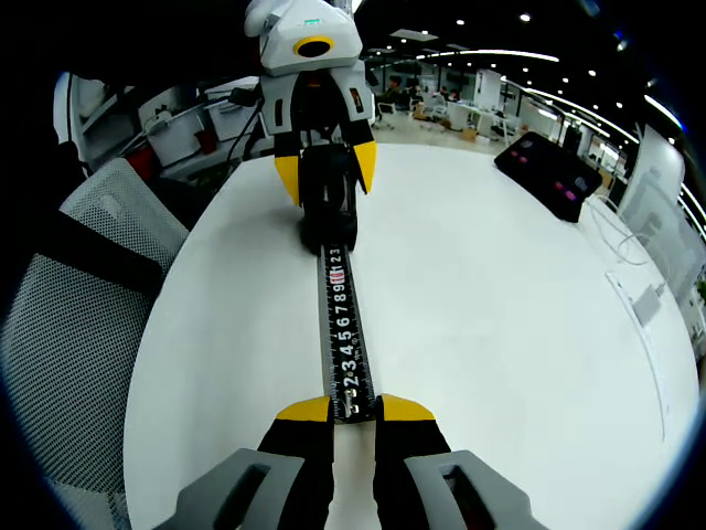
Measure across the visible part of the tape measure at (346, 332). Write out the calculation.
True span ≈ 2.6 cm
Edges: (322, 337), (362, 329)
Span in the image = √((362 − 322)² + (337 − 329)²) = 41 px
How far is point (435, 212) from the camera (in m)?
0.259
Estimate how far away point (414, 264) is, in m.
0.201
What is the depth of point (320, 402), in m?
0.092
